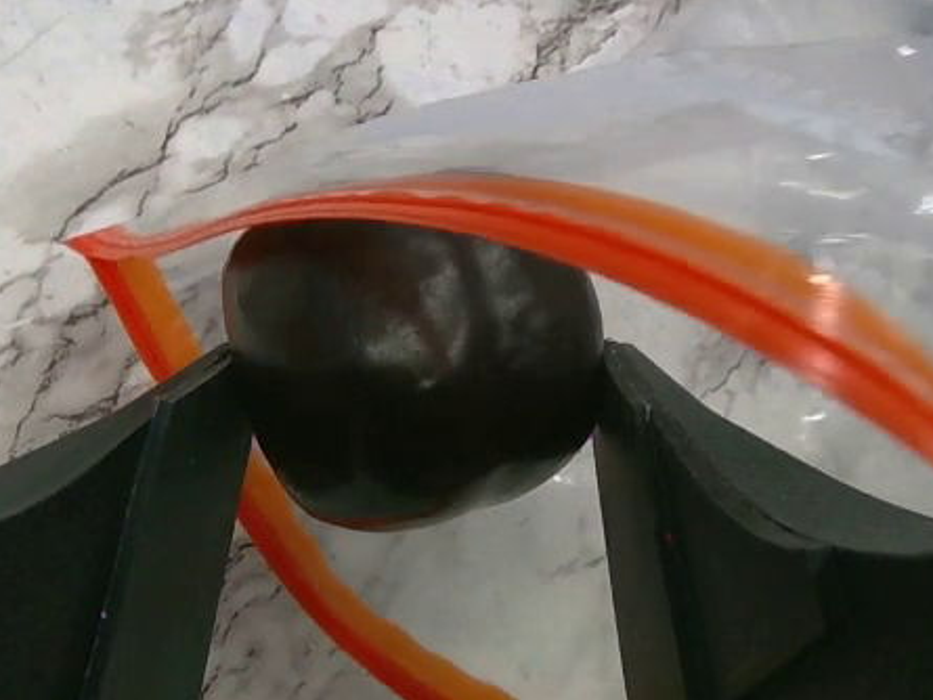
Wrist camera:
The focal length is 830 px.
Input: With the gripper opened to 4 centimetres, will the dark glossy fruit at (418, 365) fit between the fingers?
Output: No
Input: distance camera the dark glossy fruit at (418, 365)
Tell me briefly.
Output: The distance between the lens and the dark glossy fruit at (418, 365) is 0.116 metres.
